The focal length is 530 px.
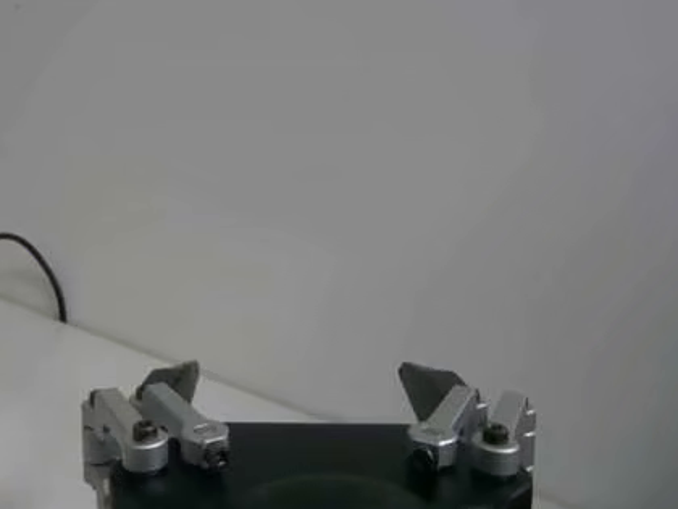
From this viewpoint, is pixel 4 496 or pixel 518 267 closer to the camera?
pixel 4 496

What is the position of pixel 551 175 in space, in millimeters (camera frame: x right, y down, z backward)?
(176, -66, -464)

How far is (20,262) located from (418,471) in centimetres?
57.0

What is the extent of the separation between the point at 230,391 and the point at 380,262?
0.646 feet

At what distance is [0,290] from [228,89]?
13.95 inches

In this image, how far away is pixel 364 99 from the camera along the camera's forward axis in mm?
488

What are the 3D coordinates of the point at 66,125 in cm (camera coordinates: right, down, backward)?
(-29.6, -14.1, -54.1)

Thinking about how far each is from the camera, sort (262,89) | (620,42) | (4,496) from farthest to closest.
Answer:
(262,89) → (620,42) → (4,496)

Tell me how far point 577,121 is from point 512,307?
0.163 m

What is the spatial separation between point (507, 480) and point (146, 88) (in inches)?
19.82

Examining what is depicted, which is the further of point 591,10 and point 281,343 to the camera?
point 281,343

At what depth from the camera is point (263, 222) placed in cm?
51.4

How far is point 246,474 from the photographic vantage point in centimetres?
13.8

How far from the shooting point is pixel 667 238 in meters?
0.452

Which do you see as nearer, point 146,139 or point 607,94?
point 607,94

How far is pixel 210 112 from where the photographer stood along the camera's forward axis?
1.690 ft

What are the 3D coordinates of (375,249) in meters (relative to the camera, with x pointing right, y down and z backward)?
(0.032, -0.005, -0.497)

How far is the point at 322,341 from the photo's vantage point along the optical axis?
514 millimetres

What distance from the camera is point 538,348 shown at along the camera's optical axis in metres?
0.481

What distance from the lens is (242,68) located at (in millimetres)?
505

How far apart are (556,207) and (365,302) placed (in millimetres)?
182

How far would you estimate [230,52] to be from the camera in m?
0.505

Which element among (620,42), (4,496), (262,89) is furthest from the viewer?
(262,89)
